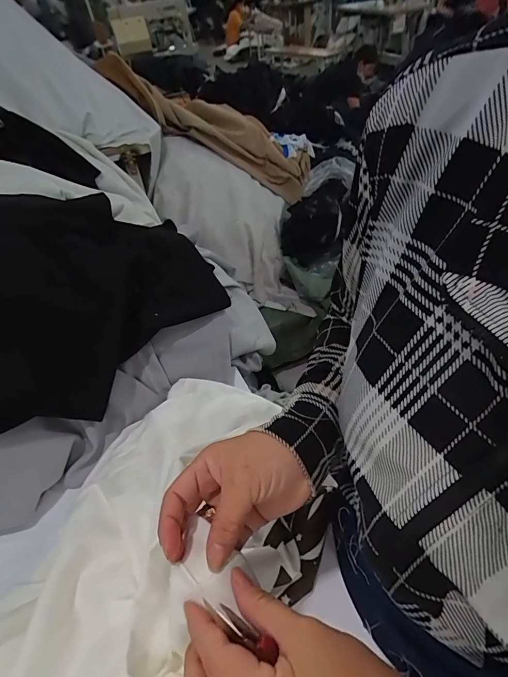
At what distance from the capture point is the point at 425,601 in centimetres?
20.7

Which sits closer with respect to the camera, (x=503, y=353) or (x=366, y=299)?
(x=503, y=353)

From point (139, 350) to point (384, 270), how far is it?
0.390m

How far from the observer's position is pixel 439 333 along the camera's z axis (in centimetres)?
21.2

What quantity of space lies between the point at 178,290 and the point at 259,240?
88.8 centimetres

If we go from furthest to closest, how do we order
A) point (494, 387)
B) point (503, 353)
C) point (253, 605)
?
point (253, 605), point (494, 387), point (503, 353)

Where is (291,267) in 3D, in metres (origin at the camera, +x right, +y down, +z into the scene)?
(0.137, -0.261, 1.373)

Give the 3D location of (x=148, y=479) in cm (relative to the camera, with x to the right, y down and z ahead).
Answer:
(-12.0, 16.1, 42.7)

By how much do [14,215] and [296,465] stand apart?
1.552ft

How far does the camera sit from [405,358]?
0.227 m

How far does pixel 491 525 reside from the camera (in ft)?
0.614

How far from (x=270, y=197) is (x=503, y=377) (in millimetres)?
1428

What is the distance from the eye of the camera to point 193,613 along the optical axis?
22.5 centimetres

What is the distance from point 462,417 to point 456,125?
158 mm

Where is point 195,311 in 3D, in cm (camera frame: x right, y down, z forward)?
(-8.9, -4.0, 56.7)

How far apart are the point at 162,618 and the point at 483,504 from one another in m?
0.255

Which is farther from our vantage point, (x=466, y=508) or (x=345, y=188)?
(x=345, y=188)

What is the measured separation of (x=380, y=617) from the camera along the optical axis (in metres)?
0.343

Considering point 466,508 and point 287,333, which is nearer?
point 466,508

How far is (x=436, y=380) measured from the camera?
21.3 centimetres

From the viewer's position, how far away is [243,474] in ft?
0.833

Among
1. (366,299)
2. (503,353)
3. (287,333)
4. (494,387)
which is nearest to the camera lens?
(503,353)

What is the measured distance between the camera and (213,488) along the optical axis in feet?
0.906
